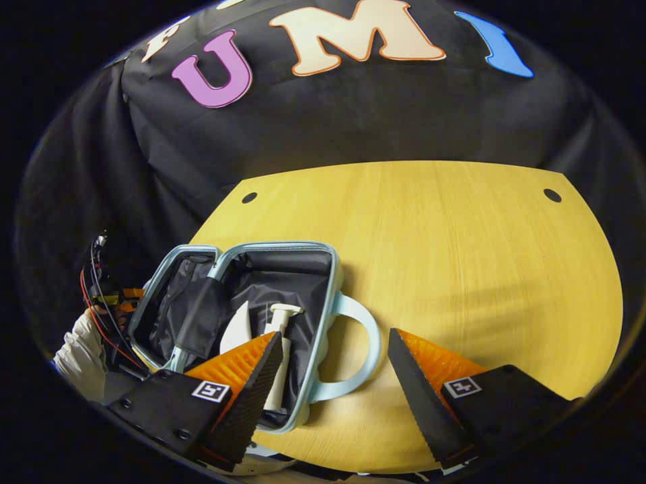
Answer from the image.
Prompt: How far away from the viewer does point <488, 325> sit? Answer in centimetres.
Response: Roughly 21 cm.

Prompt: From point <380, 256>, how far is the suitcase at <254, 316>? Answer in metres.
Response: About 0.24 m.

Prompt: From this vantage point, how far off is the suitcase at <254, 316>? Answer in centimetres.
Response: Close to 32 cm.

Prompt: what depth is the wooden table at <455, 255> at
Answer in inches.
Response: Around 12 in.

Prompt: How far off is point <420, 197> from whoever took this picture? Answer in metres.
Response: It's roughly 0.43 m from the lens.

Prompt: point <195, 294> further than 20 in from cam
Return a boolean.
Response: false

